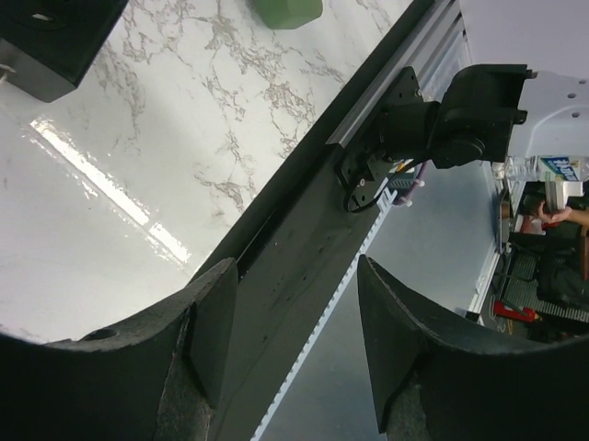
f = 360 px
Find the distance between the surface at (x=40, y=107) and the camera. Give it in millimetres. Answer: approx. 193 mm
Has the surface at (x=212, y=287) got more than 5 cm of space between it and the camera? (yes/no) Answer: yes
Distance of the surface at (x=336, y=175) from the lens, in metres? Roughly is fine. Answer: approx. 0.38 m
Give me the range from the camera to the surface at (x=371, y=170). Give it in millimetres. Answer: approx. 399 mm
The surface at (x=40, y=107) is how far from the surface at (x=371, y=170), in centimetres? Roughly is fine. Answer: approx. 30 cm
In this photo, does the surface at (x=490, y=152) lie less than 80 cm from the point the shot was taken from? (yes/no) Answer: yes
